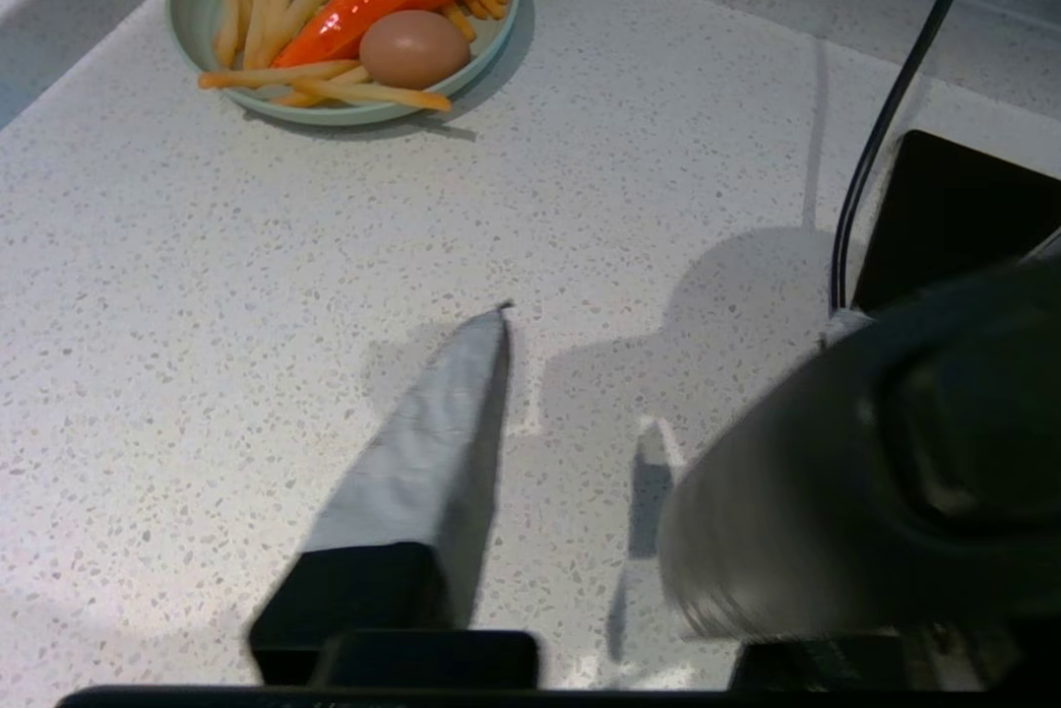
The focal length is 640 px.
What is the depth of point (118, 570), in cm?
26.4
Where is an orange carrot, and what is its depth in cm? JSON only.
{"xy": [329, 39], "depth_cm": 36.0}
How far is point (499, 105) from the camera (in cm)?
38.1
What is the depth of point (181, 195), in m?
0.341
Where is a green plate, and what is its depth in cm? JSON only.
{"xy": [193, 34], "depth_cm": 36.6}
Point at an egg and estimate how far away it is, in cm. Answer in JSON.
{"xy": [416, 51], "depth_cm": 34.7}
